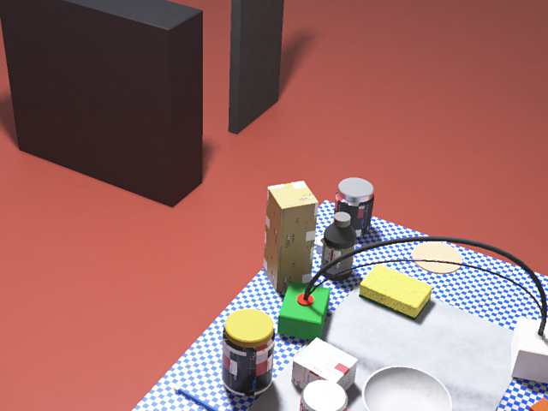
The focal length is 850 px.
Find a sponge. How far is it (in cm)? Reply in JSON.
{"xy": [396, 291], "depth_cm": 151.4}
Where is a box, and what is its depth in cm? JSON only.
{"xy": [289, 235], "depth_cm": 147.9}
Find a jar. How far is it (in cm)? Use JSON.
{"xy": [247, 352], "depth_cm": 127.5}
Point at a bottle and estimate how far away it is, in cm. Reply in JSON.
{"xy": [337, 246], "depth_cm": 153.7}
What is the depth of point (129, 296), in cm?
256.1
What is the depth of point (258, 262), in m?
2.727
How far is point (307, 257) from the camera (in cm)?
152.4
